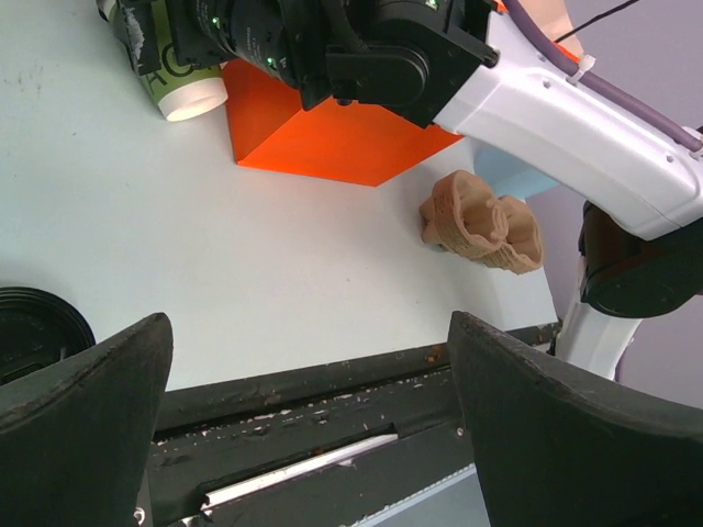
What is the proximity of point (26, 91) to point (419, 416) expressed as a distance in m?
0.500

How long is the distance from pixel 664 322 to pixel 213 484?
0.782 m

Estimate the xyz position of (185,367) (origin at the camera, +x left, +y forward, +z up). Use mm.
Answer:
(138, 381, -86)

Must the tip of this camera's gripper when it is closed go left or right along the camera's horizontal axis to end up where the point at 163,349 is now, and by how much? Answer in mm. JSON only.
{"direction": "left", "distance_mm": 42}

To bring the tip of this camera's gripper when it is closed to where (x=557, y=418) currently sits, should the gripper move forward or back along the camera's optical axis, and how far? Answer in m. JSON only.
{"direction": "back", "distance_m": 0.063}

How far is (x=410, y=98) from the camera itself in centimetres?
26.0

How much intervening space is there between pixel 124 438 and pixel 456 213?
1.744 ft

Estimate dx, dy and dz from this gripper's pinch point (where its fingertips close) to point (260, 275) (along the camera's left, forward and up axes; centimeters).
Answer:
(7.6, 30.9, 0.7)

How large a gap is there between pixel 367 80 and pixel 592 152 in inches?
5.61

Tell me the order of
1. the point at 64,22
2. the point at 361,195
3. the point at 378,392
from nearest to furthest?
the point at 64,22, the point at 378,392, the point at 361,195

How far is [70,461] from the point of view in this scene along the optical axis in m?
0.084

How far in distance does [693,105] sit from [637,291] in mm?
619

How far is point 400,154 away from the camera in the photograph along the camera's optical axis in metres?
0.523

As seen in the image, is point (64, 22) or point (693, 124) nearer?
point (64, 22)

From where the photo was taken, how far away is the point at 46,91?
359mm

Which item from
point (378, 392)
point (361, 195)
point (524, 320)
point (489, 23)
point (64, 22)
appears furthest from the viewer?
point (524, 320)

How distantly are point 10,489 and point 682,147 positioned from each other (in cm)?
36.8

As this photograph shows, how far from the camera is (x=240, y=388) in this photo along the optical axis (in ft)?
1.350

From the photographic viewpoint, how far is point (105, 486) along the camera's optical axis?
0.321ft

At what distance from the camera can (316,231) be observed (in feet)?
1.722

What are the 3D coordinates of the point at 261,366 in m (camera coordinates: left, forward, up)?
(0.084, 0.432, -0.095)

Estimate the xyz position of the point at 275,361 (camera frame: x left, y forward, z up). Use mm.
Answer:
(73, 443, -93)

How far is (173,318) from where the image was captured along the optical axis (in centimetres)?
38.4

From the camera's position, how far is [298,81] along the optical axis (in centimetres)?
28.9

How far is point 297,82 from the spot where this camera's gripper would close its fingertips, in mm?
194

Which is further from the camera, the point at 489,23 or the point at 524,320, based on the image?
the point at 524,320
